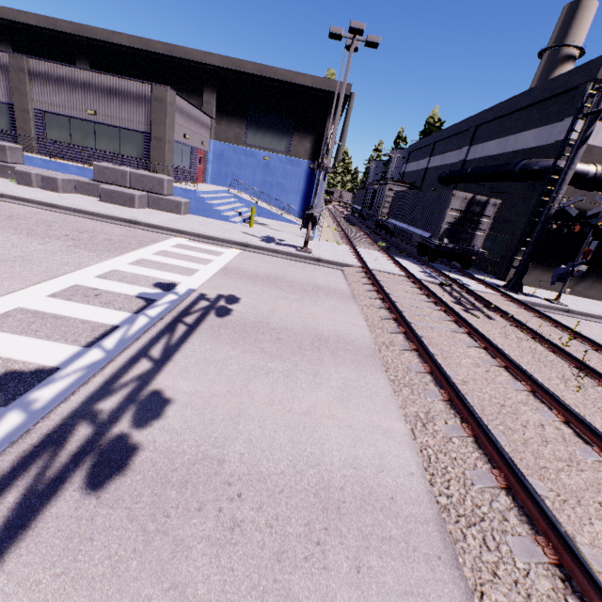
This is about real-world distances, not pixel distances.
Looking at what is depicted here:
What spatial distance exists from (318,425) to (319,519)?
4.22 feet

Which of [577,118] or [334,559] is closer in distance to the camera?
[334,559]

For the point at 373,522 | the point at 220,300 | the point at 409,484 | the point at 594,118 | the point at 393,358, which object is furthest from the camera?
the point at 594,118

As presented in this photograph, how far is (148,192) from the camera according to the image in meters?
16.5

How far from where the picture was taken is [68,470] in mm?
2980

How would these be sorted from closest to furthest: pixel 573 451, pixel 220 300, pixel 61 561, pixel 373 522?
pixel 61 561 → pixel 373 522 → pixel 573 451 → pixel 220 300

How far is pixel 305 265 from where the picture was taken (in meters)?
12.7

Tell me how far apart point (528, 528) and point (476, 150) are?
90.2 ft

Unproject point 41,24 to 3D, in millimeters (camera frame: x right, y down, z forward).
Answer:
(-19169, -20422, 22266)

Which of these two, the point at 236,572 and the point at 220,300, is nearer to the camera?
the point at 236,572

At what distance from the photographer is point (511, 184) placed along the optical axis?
61.2ft

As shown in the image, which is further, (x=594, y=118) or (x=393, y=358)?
(x=594, y=118)

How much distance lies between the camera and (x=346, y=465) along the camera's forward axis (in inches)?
145

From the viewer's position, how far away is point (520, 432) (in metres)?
4.71

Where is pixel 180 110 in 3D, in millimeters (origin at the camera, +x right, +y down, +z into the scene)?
(-7661, -12073, 19078)

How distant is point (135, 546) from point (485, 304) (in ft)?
40.7

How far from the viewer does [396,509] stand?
3283mm

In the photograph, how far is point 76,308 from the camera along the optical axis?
5855 mm

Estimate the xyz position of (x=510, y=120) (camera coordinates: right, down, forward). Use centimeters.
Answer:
(1394, -1200, 2005)

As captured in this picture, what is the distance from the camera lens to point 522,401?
562 centimetres

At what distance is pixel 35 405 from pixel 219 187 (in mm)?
23933

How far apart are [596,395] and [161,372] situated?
29.3 ft

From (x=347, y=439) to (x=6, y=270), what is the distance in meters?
8.20
